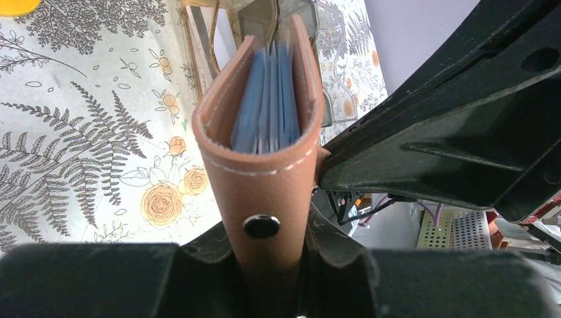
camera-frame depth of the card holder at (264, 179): 4.8 cm
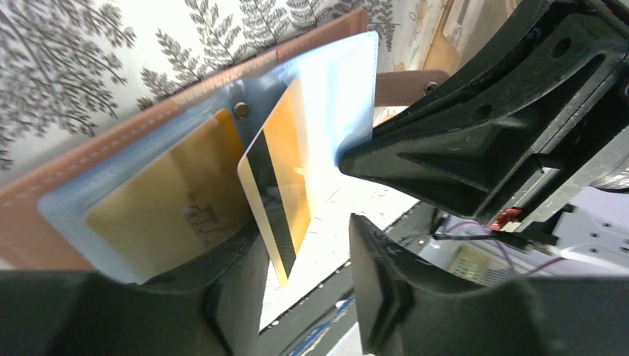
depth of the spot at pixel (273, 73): 12.3 cm
